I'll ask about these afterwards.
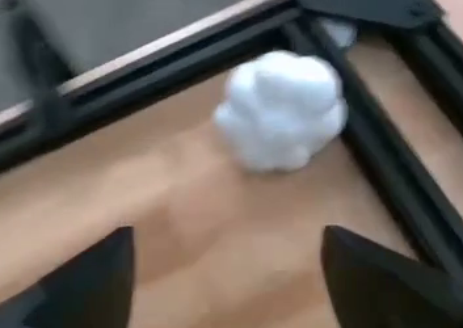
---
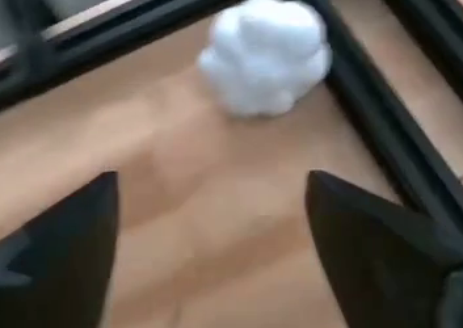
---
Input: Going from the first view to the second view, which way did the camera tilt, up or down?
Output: down
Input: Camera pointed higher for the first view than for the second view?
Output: yes
